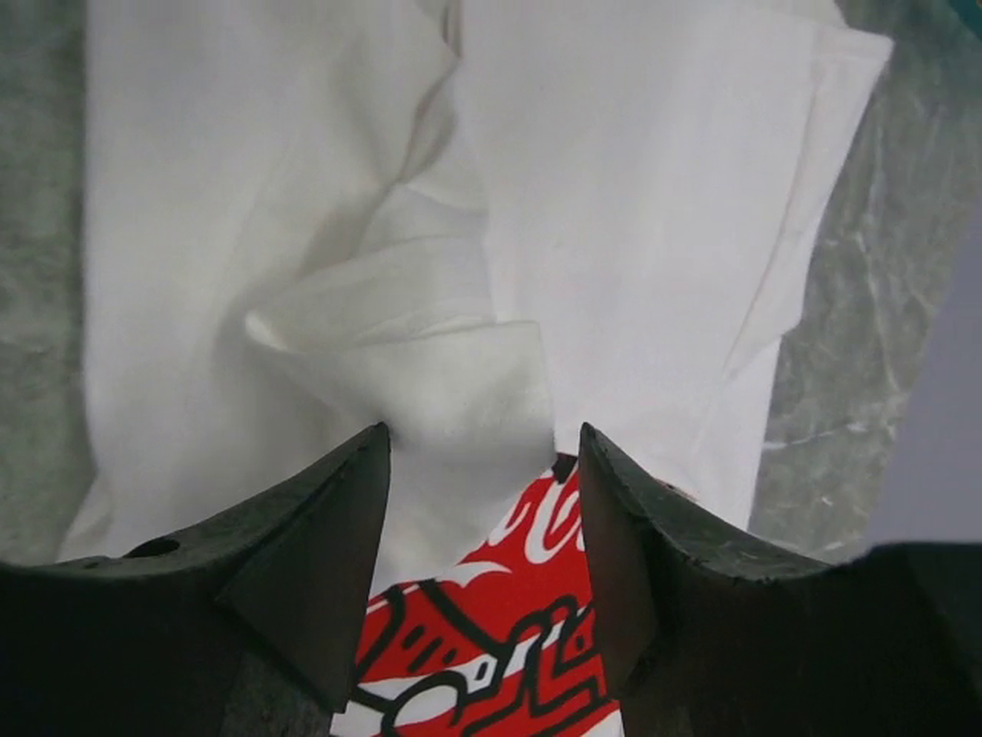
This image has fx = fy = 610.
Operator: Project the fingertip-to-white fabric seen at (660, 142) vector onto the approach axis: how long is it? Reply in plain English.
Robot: 165 mm or so.
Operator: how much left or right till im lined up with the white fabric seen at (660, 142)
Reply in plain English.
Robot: About 73 mm right, I think.
